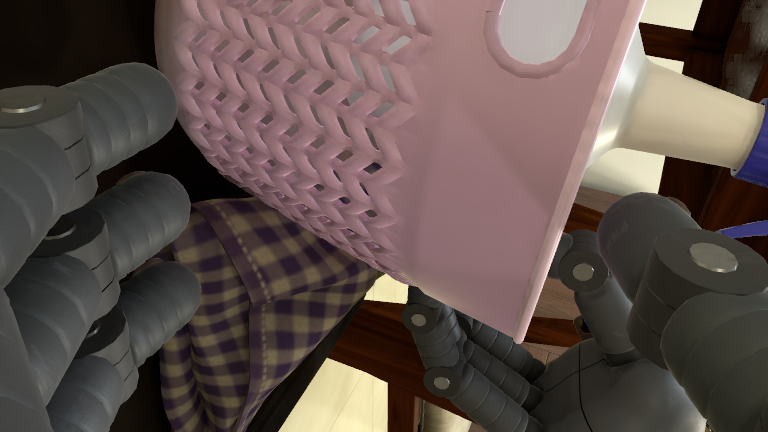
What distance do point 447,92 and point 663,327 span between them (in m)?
0.06

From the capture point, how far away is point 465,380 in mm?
293

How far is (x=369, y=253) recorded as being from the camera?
16.5 cm

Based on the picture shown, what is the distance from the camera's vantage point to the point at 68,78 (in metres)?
0.16

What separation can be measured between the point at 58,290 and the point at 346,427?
7.032ft

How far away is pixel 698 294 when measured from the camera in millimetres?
105

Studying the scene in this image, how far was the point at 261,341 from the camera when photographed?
0.22m

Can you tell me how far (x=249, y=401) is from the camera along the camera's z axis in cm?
22.5

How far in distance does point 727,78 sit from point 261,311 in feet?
3.73

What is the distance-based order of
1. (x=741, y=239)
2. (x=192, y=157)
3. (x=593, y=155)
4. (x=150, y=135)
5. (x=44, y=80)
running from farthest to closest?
1. (x=741, y=239)
2. (x=593, y=155)
3. (x=192, y=157)
4. (x=44, y=80)
5. (x=150, y=135)

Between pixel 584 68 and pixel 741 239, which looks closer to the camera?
pixel 584 68

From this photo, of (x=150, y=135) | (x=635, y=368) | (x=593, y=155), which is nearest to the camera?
(x=150, y=135)

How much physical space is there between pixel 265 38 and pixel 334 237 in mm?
54

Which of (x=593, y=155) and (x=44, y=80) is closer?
(x=44, y=80)

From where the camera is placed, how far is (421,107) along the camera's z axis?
0.13 metres

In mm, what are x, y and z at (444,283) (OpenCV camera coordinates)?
(14, 16, 151)

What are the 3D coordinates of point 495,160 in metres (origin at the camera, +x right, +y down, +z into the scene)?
(0.021, -0.011, 0.122)

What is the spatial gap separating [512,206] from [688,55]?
1.32 m

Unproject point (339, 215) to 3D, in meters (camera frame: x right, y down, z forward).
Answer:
(-0.011, 0.000, 0.155)

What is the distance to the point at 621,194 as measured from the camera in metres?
2.31

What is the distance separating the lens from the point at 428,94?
0.411ft

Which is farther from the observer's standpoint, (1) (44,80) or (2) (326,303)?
(2) (326,303)

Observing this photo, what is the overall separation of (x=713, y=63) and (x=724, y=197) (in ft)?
3.12
